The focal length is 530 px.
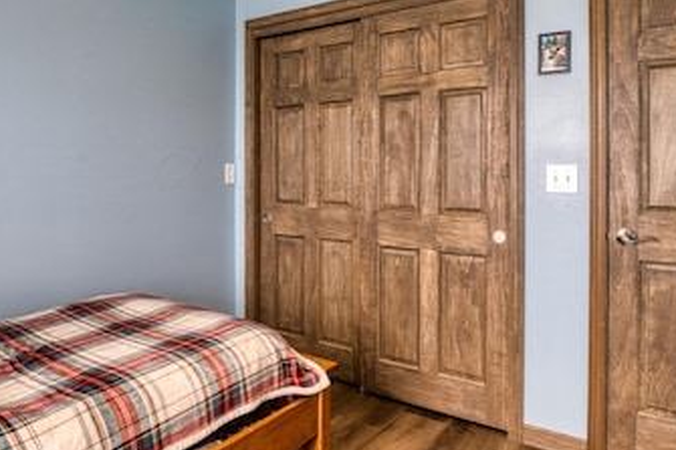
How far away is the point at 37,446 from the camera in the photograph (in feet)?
3.87

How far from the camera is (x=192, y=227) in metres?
3.13

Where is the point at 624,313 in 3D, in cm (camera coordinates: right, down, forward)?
(113, 34, 233)

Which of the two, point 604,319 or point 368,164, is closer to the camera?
point 604,319

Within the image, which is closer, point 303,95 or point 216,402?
point 216,402

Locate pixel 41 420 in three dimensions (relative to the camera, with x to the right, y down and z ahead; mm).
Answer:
(-700, 453, 1226)

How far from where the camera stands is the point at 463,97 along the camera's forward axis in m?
2.59

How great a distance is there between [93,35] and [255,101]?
107 cm

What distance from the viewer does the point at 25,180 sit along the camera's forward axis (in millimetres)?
2255

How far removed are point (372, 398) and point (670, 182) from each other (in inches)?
68.1

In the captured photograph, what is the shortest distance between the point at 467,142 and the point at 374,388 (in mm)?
1391

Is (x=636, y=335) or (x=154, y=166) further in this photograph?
(x=154, y=166)

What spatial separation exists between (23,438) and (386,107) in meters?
2.19

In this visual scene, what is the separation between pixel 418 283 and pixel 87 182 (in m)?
1.75

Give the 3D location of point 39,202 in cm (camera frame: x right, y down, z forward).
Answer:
(-139, -11, 232)

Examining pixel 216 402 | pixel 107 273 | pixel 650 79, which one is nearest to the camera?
pixel 216 402

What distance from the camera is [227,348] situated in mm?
1726

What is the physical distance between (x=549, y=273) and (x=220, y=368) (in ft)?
5.00

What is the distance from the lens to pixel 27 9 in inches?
85.6

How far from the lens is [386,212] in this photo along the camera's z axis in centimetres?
287

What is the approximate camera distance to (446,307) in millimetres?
2733

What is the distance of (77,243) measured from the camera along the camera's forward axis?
2.50 meters

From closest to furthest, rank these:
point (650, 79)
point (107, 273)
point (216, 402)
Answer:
point (216, 402)
point (650, 79)
point (107, 273)
